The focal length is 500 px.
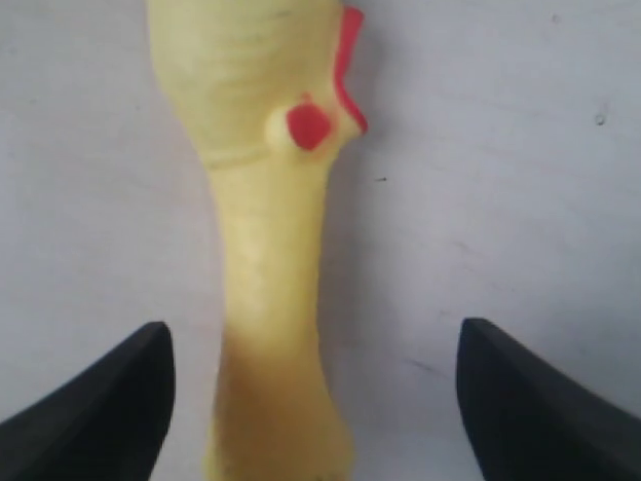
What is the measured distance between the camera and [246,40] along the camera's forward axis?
4.55 inches

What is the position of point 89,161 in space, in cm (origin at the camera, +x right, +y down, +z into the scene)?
(-6.5, -2.2, 14.3)

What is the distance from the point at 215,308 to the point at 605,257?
0.447 ft

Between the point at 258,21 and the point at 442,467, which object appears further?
the point at 442,467

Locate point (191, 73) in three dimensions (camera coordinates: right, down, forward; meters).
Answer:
(-0.029, -0.038, 0.115)

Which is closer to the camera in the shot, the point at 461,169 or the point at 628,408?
the point at 461,169

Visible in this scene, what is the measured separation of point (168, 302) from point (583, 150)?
14.7 cm

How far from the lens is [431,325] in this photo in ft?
0.56

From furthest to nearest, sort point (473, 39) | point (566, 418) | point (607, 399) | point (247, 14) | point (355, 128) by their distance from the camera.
point (607, 399) > point (473, 39) > point (355, 128) > point (247, 14) > point (566, 418)

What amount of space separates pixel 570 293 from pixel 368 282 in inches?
2.92

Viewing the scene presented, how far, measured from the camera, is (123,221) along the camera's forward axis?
0.482 feet

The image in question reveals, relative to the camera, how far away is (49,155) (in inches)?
5.55

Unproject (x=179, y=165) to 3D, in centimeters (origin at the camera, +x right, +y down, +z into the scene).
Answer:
(-4.2, -2.2, 14.8)

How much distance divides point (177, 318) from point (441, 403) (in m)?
0.09

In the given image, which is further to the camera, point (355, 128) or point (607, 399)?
point (607, 399)

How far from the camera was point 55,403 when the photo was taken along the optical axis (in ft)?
0.27

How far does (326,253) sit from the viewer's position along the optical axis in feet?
0.53

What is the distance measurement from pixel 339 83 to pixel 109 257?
8.2 cm

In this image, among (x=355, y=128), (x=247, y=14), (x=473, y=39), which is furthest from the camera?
(x=473, y=39)

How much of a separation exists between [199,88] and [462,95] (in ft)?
0.29

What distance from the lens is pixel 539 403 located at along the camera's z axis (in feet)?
0.27

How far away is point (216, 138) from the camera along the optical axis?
0.12 meters

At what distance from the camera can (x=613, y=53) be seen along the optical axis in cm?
17.4
